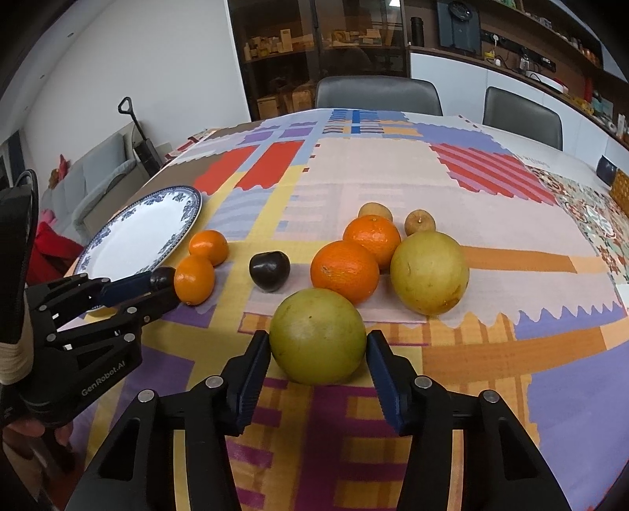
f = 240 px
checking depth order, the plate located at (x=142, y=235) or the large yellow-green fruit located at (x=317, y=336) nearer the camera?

The large yellow-green fruit.

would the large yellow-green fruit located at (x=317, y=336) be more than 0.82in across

Yep.

